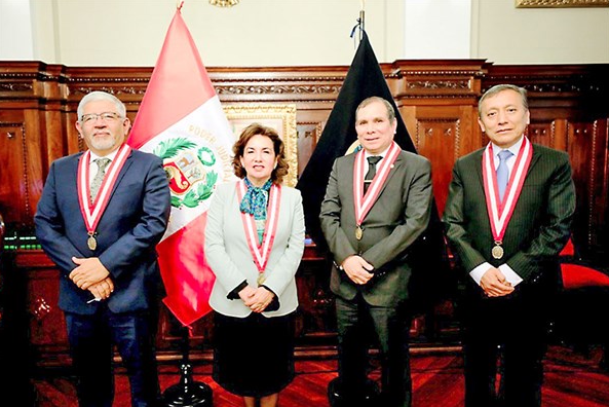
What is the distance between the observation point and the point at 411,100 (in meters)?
3.42

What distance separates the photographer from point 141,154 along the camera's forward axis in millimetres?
2040

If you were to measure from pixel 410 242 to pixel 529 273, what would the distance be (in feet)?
1.61

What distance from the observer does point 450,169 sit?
3.48 meters

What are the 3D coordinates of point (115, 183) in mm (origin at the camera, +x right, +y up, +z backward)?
(-846, 90, -1943)

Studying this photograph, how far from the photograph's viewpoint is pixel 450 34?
135 inches

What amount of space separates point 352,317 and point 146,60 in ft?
9.42

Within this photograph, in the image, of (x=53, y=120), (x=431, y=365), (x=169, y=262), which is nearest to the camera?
(x=169, y=262)

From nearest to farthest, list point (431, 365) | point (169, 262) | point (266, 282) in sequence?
point (266, 282) → point (169, 262) → point (431, 365)

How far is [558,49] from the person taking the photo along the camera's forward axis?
380 cm

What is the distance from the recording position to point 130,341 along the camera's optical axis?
1.95 m

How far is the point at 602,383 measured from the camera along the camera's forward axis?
262 cm

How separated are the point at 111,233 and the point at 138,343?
0.51 metres

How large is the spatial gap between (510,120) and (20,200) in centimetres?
348

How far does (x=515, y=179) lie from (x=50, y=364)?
307cm

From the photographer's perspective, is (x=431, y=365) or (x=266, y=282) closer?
(x=266, y=282)

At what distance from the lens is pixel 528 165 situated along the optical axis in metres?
1.84

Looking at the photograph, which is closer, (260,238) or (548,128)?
(260,238)

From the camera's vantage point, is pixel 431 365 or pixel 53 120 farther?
pixel 53 120

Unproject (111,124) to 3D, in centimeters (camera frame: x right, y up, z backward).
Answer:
(-88, 36, -197)

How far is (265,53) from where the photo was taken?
373 cm

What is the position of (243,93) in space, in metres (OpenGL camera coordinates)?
(-0.50, 0.91, -3.60)

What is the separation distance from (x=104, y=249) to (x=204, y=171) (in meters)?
0.67
